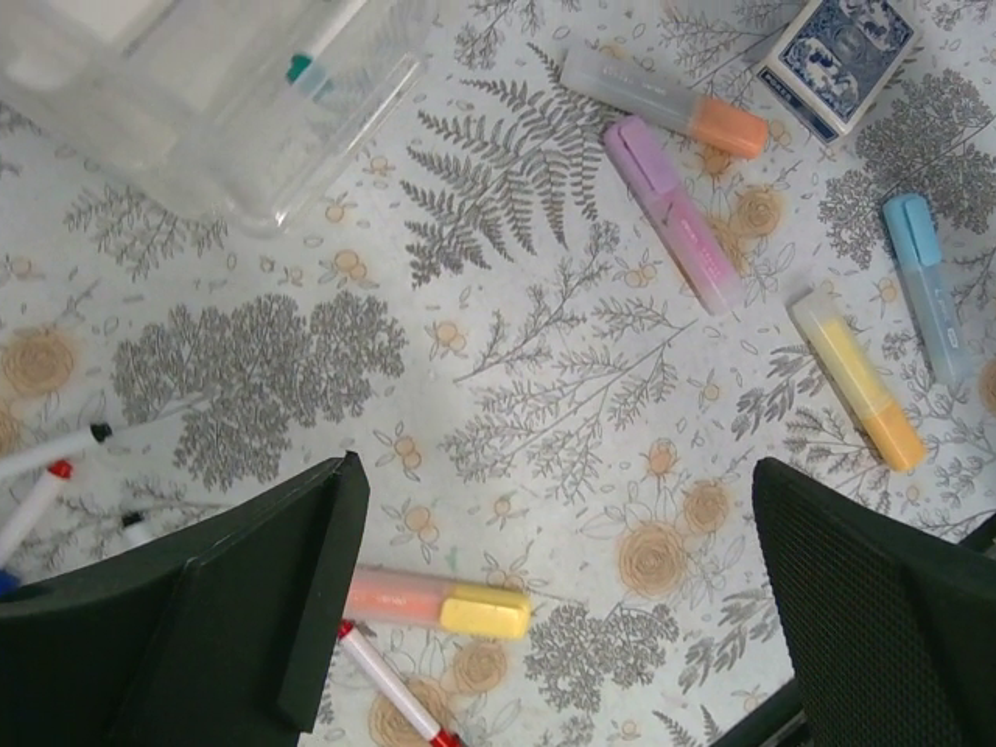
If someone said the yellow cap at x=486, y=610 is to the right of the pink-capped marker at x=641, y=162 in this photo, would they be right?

no

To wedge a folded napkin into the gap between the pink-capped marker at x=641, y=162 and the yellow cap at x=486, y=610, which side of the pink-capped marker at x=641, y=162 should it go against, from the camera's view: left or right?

left

